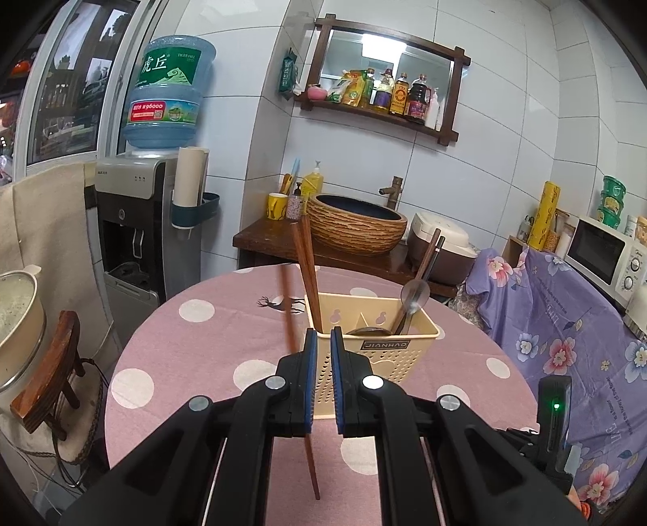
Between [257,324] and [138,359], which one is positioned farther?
[257,324]

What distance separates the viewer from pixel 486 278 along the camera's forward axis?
28.70 inches

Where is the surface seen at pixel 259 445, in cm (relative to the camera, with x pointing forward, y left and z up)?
(4.9, 1.6, -4.3)

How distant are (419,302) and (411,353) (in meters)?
0.06

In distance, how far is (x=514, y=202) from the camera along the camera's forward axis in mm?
1025

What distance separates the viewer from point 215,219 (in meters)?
0.84

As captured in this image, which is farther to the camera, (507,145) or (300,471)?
(507,145)

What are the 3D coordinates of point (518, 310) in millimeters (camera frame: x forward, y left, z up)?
(745, -764, -151)

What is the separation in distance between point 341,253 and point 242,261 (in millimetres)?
372

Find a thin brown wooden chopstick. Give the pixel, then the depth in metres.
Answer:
(288, 312), 0.485 metres

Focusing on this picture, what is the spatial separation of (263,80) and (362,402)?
89.1cm

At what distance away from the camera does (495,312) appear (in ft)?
2.36

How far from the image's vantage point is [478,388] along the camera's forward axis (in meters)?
0.36

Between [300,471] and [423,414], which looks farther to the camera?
[300,471]

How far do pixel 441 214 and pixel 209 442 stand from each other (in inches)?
50.61

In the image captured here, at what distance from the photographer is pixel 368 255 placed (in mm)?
848

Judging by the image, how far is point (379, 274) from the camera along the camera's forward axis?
779 mm

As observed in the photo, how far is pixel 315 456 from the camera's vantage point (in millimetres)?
232
